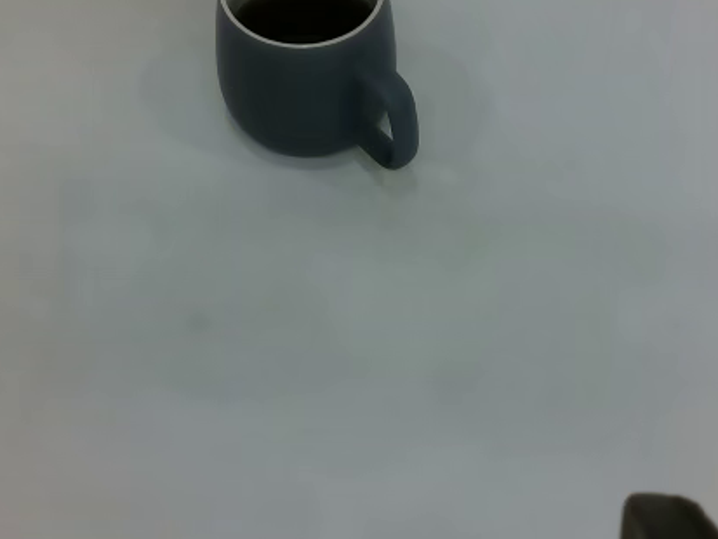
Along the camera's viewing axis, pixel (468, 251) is 0.550 m out.
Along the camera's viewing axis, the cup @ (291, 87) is 0.513 m out.
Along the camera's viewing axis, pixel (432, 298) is 0.535 m out.
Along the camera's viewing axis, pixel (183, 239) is 0.545 m out.
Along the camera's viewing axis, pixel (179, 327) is 0.520 m out.
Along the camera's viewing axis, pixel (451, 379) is 0.513 m out.
